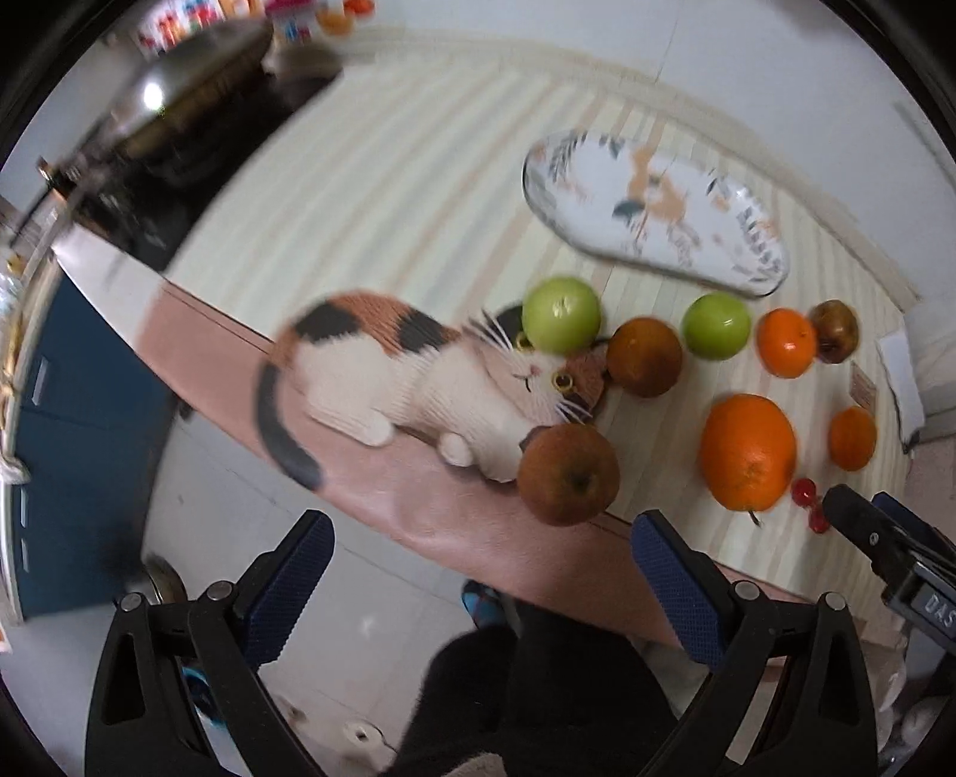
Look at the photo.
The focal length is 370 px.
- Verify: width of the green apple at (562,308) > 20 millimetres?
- yes
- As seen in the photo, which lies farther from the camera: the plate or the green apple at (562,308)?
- the plate
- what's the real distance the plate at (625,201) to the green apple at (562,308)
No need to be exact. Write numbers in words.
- one hundred sixty millimetres
